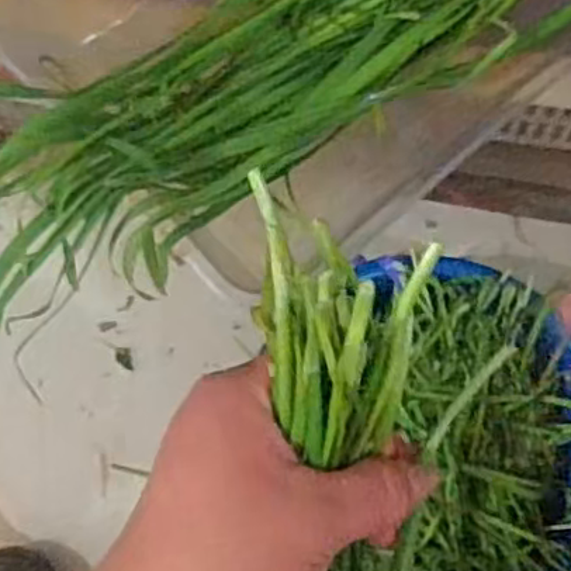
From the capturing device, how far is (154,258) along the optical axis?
433mm

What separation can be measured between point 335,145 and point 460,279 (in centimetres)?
35.2

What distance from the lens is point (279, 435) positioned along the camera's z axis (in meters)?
0.291

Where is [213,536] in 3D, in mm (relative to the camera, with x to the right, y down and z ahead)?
(-23, 80, 278)

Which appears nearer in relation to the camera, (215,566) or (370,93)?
(215,566)

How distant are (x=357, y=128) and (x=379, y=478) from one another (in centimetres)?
25.4

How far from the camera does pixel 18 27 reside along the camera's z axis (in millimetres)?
498

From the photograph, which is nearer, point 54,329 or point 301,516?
point 301,516

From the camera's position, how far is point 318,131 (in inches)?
18.99

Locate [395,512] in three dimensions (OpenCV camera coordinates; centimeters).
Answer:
(3.7, 7.5, 28.8)

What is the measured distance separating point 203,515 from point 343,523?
0.151 ft

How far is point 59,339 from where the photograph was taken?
88.7 centimetres

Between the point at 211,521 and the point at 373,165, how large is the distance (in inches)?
10.55

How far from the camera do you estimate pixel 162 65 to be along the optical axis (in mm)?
486

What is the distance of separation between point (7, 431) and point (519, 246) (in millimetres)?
572

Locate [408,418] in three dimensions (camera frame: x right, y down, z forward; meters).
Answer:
(0.107, 0.116, 0.753)

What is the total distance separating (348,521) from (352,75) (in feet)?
0.930

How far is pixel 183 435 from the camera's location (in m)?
0.294

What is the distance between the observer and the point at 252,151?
1.542 ft

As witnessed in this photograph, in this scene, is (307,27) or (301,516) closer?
(301,516)

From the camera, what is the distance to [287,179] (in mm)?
483

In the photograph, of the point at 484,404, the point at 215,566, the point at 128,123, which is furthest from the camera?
the point at 484,404

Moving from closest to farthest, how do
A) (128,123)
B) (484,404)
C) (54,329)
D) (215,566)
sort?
1. (215,566)
2. (128,123)
3. (484,404)
4. (54,329)
